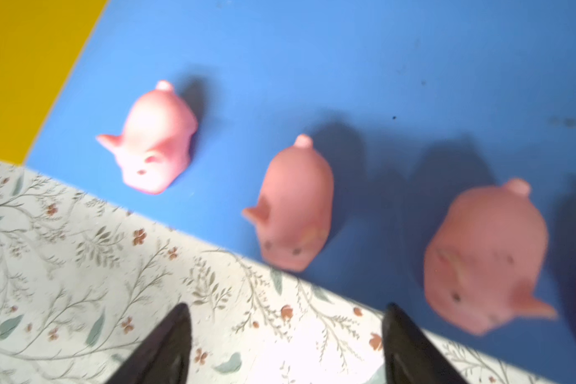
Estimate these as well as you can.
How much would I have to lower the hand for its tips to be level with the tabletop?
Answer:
The drop is 3 cm.
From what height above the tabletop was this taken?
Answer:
It's 13 cm up.
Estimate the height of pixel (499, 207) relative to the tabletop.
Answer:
It's 2 cm up.
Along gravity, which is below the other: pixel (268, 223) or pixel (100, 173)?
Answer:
It's pixel (100, 173).
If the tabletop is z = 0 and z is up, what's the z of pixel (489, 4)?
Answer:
It's 0 cm up.
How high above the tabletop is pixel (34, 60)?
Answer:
It's 2 cm up.
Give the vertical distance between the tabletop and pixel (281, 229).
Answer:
It's 2 cm up.
